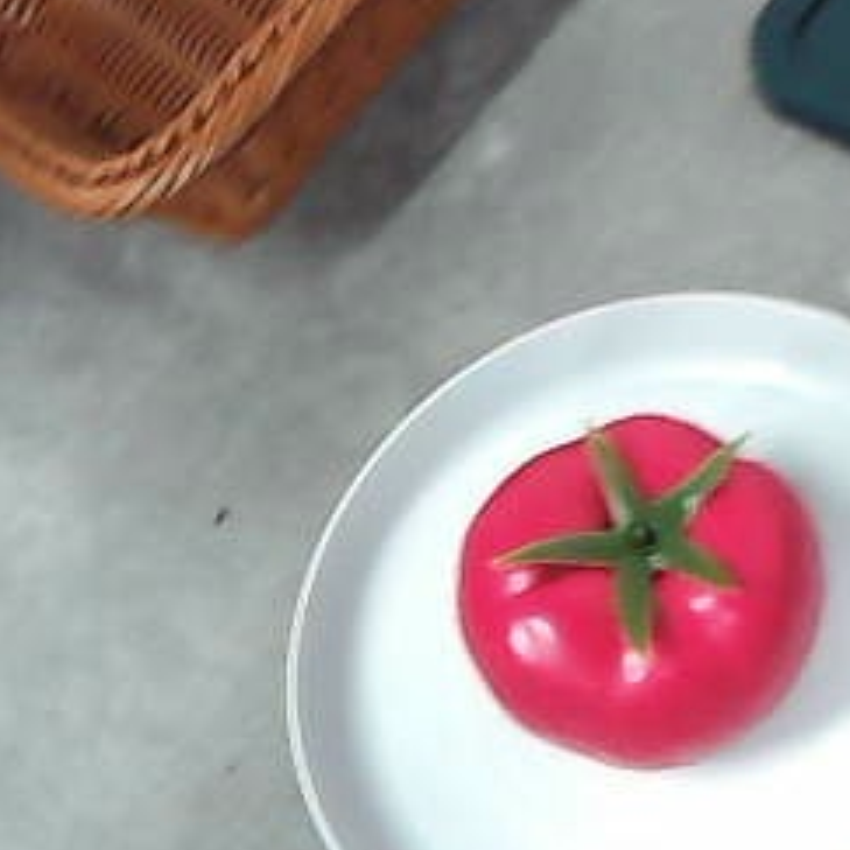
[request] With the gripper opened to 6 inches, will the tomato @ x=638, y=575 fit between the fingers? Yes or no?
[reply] yes
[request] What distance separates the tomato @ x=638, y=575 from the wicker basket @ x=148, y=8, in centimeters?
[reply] 31.5
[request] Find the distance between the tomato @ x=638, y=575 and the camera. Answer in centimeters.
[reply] 33.0
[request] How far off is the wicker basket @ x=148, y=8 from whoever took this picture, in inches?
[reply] 20.6
